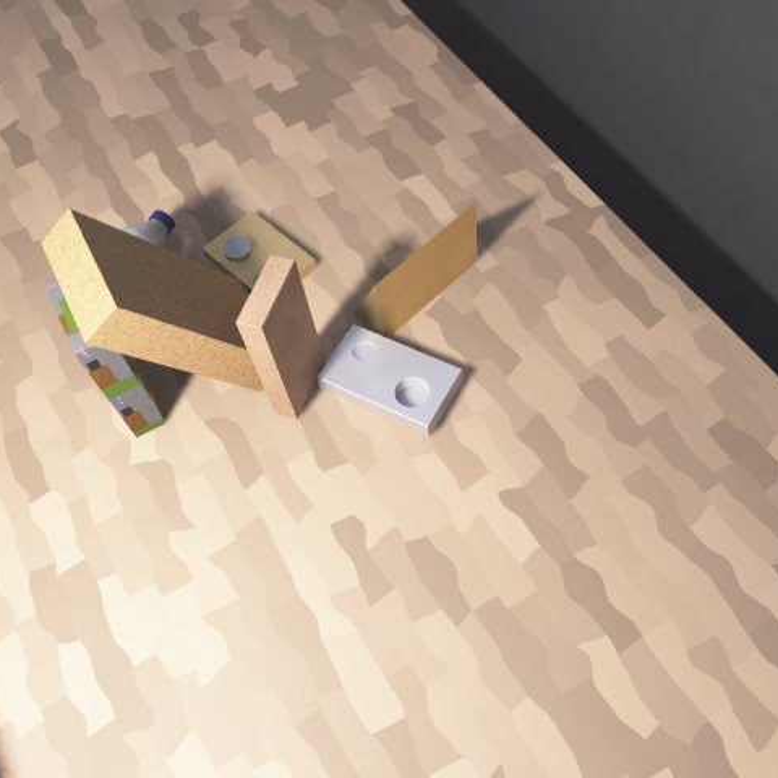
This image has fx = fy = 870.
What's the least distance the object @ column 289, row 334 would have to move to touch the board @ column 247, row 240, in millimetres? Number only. 83
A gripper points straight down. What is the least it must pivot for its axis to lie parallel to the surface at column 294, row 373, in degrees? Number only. 0
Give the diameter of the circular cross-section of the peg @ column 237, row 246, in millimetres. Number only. 35
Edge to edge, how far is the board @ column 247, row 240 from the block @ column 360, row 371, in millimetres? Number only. 110
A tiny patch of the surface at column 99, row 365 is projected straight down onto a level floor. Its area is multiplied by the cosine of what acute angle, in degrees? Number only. 90
